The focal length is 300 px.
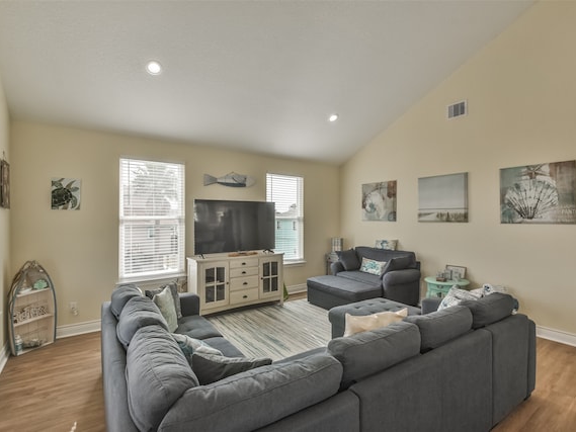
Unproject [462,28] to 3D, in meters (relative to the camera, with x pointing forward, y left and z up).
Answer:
(3.64, -2.05, 2.21)

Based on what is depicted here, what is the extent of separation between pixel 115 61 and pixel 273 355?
3.29 metres

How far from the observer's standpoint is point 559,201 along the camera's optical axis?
3560 mm

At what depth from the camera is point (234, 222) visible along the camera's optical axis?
4.63 metres

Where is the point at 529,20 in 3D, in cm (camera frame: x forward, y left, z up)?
(369, -285, 231)

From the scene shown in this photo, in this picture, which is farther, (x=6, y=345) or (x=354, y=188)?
(x=354, y=188)

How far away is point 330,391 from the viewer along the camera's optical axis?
1.25 m

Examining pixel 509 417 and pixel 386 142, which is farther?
pixel 386 142

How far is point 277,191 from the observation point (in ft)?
17.9

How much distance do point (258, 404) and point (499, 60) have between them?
15.9 feet

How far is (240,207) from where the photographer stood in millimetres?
4688

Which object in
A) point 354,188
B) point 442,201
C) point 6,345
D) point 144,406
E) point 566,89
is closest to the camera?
point 144,406

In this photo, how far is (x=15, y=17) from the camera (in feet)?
7.52

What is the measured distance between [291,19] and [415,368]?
302cm

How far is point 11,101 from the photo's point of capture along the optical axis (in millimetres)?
2977

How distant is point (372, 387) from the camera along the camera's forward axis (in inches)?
53.3

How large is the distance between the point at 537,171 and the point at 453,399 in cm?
325

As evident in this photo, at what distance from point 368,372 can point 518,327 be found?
1478mm

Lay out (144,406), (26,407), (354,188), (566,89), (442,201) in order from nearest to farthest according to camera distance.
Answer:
(144,406)
(26,407)
(566,89)
(442,201)
(354,188)

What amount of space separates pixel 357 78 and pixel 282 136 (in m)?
1.38

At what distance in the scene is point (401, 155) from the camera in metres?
5.14

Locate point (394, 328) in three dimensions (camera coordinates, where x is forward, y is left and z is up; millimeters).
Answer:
(1637, -566, -602)

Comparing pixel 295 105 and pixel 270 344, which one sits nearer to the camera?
pixel 270 344
